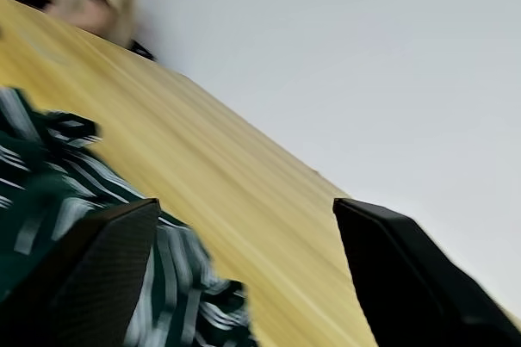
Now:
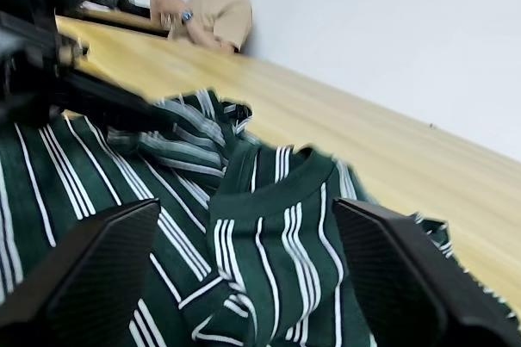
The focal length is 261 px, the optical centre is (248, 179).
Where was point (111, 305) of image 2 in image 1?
on the gripper
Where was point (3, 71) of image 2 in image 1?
out of view
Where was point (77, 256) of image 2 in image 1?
on the gripper
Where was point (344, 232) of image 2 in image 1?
on the gripper
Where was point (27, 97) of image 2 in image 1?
out of view
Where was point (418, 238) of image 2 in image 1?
on the gripper
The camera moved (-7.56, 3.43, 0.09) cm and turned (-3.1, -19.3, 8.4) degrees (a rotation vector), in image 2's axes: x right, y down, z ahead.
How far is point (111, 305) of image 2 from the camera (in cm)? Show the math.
Same point in image 1: it moves with the camera, so can't triangulate
Depth by eye ≈ 7.0 cm
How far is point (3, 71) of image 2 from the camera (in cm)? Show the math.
Same point in image 1: out of view, so can't triangulate
Depth by eye ≈ 16.8 cm
